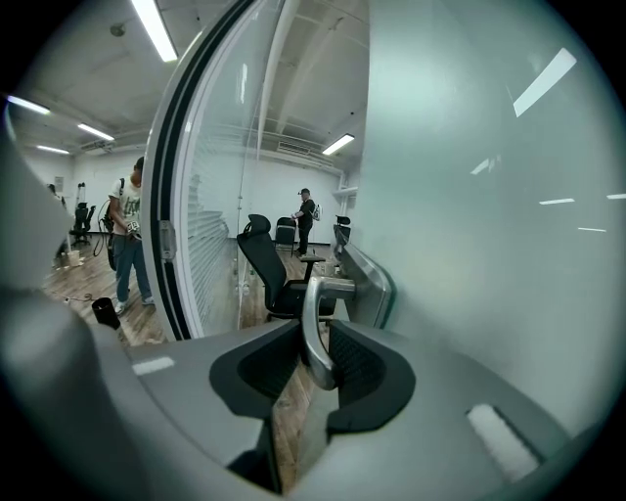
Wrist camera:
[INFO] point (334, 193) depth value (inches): 188.1
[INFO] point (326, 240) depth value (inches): 201.3
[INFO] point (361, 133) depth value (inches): 116.4
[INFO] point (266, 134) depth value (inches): 131.4
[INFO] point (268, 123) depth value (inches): 117.7
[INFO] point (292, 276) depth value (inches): 98.6
